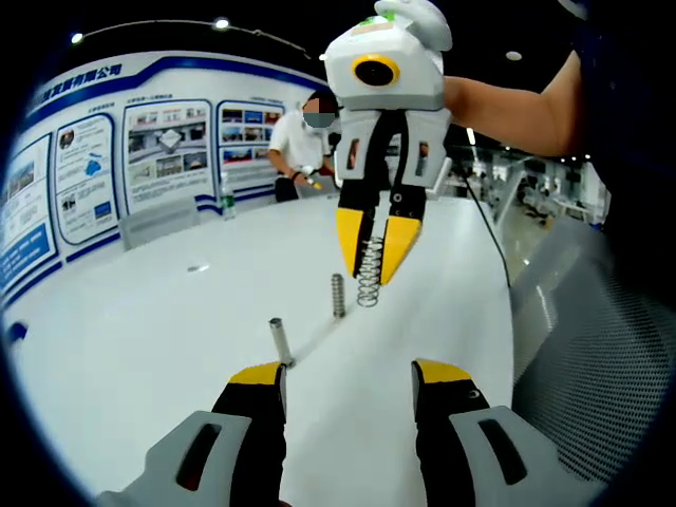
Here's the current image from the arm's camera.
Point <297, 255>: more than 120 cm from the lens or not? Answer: No
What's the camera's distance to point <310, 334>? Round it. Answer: 25 cm
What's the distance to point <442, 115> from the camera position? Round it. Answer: 12 cm
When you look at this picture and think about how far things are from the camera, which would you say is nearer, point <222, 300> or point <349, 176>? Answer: Point <349, 176>
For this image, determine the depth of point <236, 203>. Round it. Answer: 216 cm
